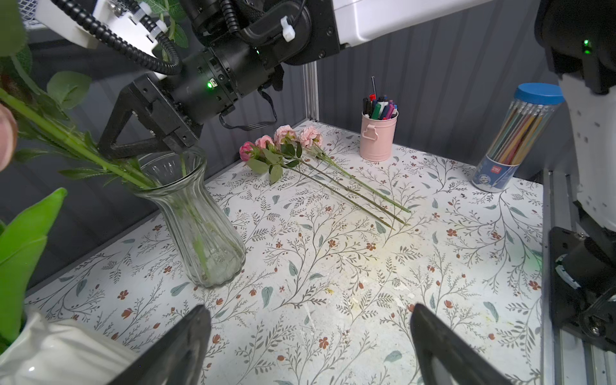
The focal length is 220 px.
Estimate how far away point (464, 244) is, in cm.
40.4
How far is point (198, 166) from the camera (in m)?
0.268
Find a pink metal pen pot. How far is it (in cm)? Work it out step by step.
Location: (377, 131)
Edge pixels: (374, 161), (379, 120)
Apparent span = sqrt((379 - 374)^2 + (161 - 120)^2) = 41 px
Physical span: about 10.9 cm
Depth = focal length * physical span / apparent span = 220 * 10.9 / 41 = 58.5 cm
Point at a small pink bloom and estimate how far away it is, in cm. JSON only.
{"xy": [285, 135], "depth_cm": 65.1}
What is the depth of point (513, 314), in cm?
31.6
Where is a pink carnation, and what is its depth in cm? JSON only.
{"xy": [311, 137], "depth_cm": 66.4}
